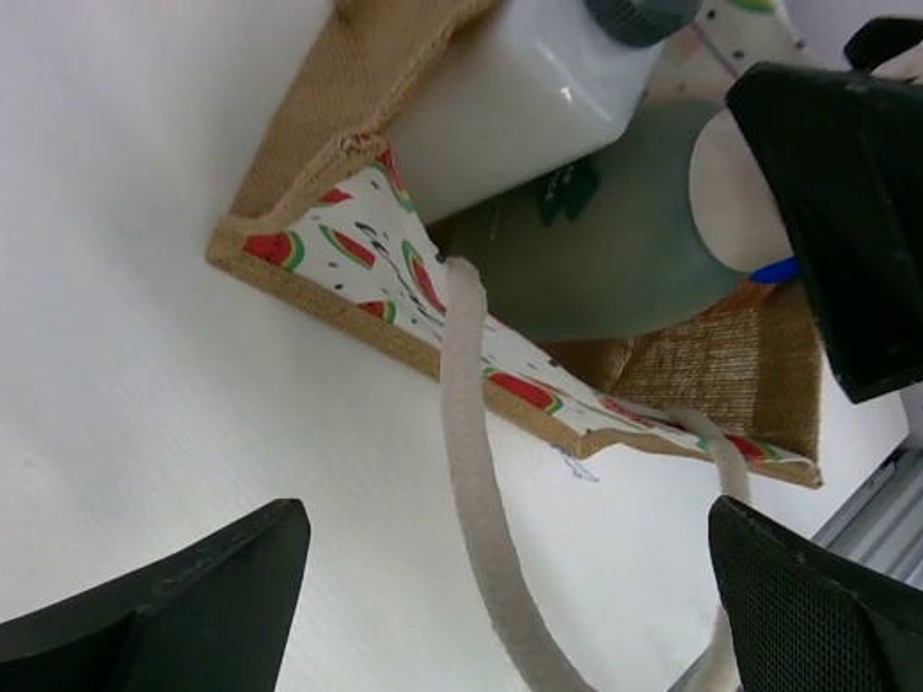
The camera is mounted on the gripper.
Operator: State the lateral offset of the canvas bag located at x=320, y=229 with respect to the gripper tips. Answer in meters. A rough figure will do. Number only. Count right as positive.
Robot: -0.07
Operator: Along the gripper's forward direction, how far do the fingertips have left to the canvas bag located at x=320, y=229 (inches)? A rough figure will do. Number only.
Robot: 6
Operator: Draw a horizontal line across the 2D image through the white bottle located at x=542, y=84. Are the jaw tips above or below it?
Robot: below
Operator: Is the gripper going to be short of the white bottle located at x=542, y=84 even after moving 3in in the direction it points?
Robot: yes
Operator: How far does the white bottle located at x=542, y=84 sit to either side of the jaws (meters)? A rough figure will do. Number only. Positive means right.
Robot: 0.01
